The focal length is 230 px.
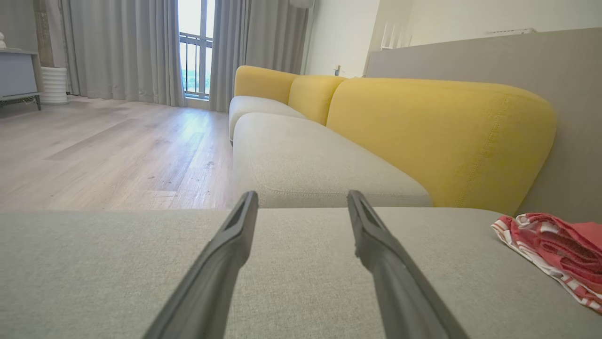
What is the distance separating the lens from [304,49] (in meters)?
3.28

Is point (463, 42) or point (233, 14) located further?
point (233, 14)

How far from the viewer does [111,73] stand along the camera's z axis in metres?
2.85

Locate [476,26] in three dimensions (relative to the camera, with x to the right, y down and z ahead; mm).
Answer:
(963, -835, 1205)

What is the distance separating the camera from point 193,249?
0.825ft

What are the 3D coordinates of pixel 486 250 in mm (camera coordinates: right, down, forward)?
(282, 109, 340)

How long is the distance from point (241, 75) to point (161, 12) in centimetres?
144.1

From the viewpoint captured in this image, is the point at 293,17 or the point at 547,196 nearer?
the point at 547,196

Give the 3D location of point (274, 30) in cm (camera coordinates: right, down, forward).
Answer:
(-35.6, -206.4, 315.5)

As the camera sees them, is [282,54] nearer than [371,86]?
No

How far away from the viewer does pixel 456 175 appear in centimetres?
67.7

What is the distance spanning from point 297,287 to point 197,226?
0.16m

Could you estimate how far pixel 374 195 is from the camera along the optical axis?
60.7 centimetres

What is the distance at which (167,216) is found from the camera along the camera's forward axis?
1.048 ft

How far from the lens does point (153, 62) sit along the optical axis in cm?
292.7

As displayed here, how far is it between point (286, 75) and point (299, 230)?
2.60 meters

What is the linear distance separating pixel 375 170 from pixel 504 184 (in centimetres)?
38.4

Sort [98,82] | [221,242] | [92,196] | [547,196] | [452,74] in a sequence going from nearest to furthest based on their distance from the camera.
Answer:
[221,242] → [547,196] → [92,196] → [452,74] → [98,82]

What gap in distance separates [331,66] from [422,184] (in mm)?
1982

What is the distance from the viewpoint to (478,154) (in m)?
0.63

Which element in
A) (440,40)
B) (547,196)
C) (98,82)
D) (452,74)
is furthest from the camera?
(98,82)

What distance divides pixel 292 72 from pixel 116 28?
7.464ft

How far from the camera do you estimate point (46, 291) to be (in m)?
0.18
